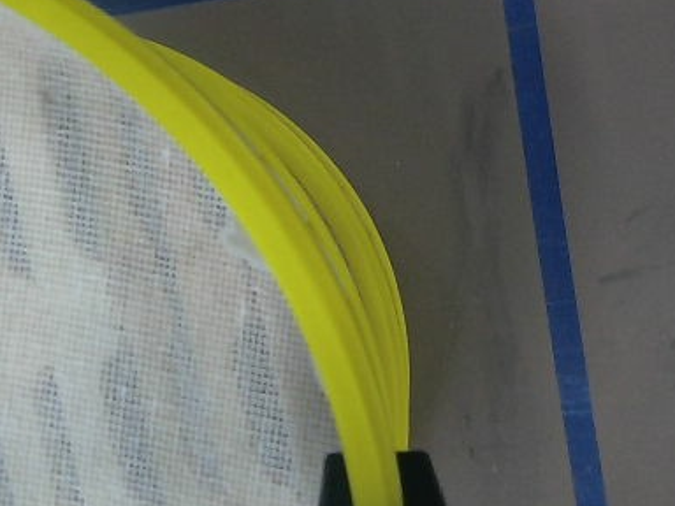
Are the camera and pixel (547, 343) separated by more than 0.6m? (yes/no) no
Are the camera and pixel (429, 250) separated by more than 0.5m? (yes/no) no
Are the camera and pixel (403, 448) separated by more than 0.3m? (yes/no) no
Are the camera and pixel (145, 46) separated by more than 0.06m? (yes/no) yes
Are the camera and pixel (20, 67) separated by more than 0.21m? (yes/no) no
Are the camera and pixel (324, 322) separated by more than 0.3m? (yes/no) no
